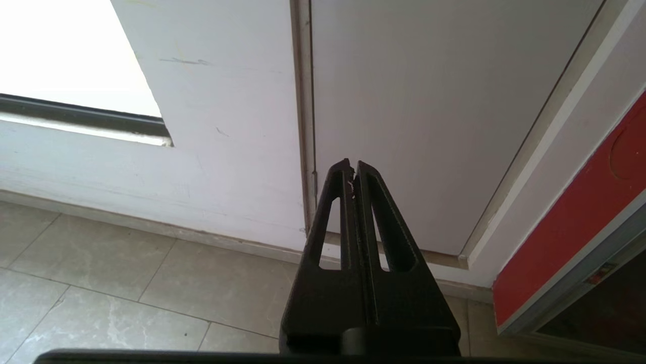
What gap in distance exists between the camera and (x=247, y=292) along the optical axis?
1.192m

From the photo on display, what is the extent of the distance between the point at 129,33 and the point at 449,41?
0.679 metres

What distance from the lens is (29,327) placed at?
3.615ft

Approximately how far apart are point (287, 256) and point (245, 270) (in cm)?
16.7

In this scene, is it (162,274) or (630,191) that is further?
(162,274)

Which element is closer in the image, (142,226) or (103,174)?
(103,174)

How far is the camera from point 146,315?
3.713 ft

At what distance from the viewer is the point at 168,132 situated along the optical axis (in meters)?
0.977

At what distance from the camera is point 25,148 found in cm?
114.8

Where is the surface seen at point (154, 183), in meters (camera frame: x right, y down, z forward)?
(-0.579, -0.009, 1.120)

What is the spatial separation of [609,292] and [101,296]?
1511 millimetres

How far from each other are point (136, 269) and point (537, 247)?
133.3 centimetres

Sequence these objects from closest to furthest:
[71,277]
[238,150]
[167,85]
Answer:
[167,85], [238,150], [71,277]

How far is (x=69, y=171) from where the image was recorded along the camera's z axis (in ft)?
3.904

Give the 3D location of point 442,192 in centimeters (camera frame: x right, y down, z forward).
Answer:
(32.2, 1.9, 89.6)

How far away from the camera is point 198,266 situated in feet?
4.130

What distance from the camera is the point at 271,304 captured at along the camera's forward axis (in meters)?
1.167

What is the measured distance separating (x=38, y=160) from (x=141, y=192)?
15.63 inches

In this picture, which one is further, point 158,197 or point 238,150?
point 158,197

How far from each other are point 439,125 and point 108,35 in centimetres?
83.6

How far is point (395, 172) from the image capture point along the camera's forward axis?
34.79 inches

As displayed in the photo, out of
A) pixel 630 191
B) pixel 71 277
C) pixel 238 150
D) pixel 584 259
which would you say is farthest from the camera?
pixel 71 277

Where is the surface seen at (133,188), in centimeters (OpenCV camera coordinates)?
(-68.3, 0.9, 117.5)
